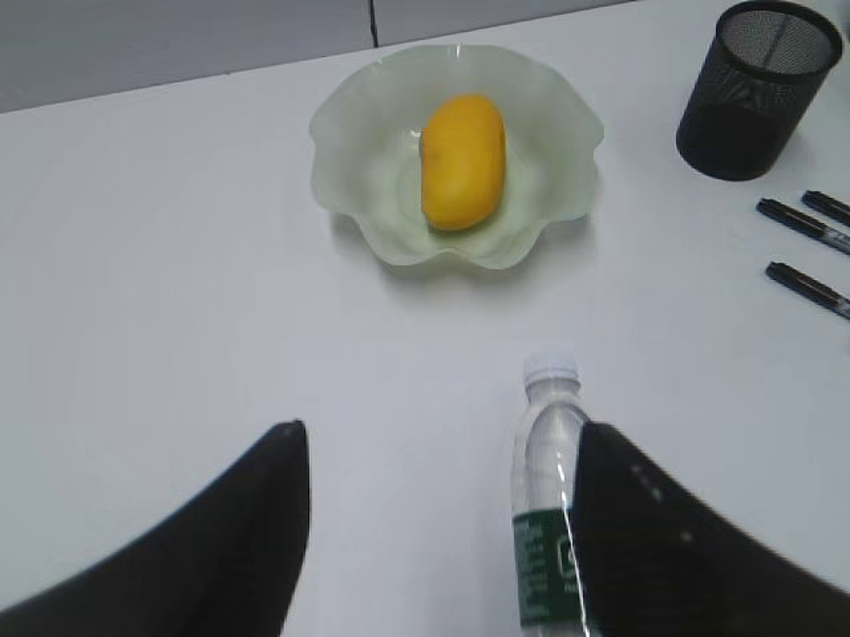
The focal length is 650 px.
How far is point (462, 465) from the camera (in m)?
0.398
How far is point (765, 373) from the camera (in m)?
0.422
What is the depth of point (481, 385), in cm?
42.5
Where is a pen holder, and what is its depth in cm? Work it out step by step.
Pixel: (757, 94)
Opposite edges: (700, 70), (807, 110)
Span in the image = sqrt((807 - 700)**2 + (110 - 70)**2) = 114 px
Real span ~ 7.6 cm
Distance = focal length * real span / span in the image = 650 * 7.6 / 114 = 43.3 cm
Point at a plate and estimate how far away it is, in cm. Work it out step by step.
Pixel: (344, 147)
Opposite edges: (315, 150), (595, 162)
Span in the image = sqrt((595 - 315)**2 + (162 - 150)**2) = 280 px
Real span ~ 19.8 cm
Distance = focal length * real span / span in the image = 650 * 19.8 / 280 = 46.0 cm
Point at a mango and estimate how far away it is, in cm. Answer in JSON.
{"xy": [462, 158], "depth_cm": 45.7}
